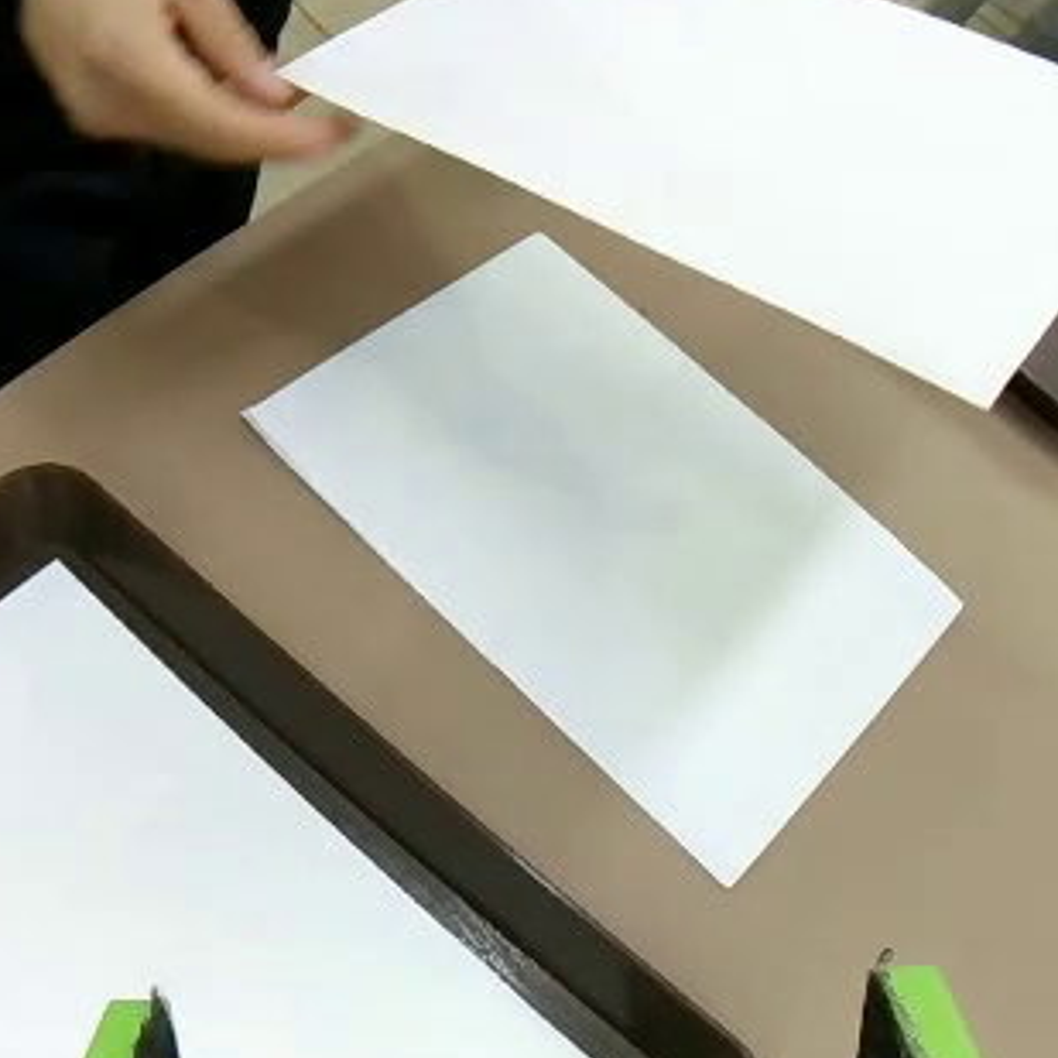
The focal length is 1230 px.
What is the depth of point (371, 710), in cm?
49.6
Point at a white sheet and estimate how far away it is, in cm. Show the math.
Position in the image: (590, 508)
Edges: (396, 319), (848, 748)
Span in the image = sqrt((848 - 396)^2 + (748 - 319)^2) = 623 px
Actual span: about 29.8 cm
Distance from the camera = focal length * actual span / span in the image = 1230 * 29.8 / 623 = 58.8 cm
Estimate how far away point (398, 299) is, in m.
0.599
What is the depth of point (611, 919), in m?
0.479
